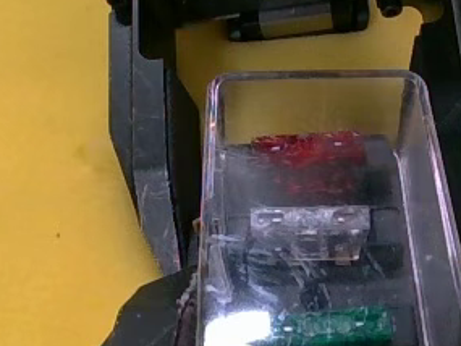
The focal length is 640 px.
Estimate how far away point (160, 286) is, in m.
0.090
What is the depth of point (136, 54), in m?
0.130
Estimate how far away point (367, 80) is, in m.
0.109
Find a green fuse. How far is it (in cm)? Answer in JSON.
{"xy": [358, 332], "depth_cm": 8.8}
